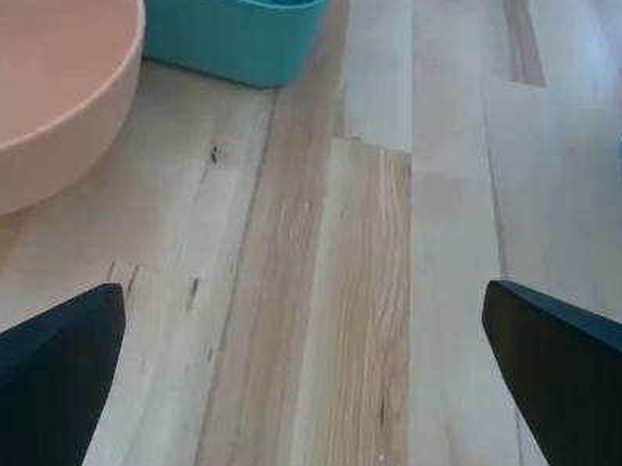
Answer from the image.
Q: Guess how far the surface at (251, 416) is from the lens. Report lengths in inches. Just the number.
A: 8
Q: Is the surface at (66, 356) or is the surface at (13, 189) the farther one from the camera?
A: surface at (13, 189)
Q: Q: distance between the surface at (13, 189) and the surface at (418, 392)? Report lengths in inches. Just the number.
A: 7
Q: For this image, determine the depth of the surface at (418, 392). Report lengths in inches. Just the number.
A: 8
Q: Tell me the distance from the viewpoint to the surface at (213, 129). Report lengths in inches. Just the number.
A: 10
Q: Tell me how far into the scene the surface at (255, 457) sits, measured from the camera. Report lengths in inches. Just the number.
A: 7
